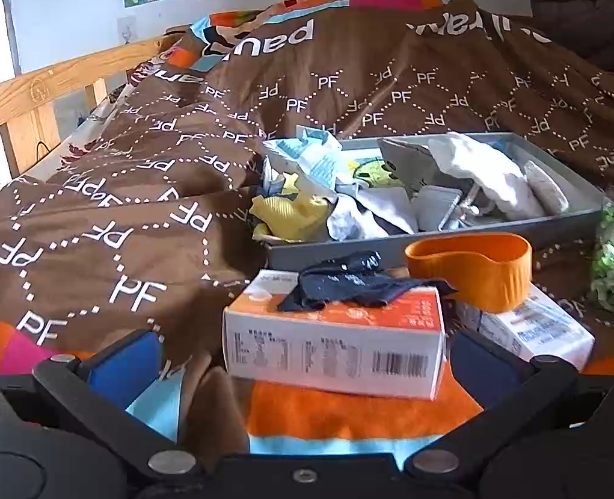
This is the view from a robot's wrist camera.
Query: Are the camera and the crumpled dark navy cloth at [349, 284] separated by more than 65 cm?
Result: No.
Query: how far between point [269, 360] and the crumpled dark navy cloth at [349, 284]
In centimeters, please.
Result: About 7.1 cm.
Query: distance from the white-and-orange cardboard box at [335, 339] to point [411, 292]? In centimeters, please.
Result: About 6.7 cm.
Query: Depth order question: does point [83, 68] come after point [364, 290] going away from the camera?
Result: Yes.
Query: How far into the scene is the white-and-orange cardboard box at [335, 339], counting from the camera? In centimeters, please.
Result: About 25.0 cm.
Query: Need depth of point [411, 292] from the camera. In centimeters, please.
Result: About 28.7 cm.
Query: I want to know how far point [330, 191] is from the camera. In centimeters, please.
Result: About 36.7 cm.
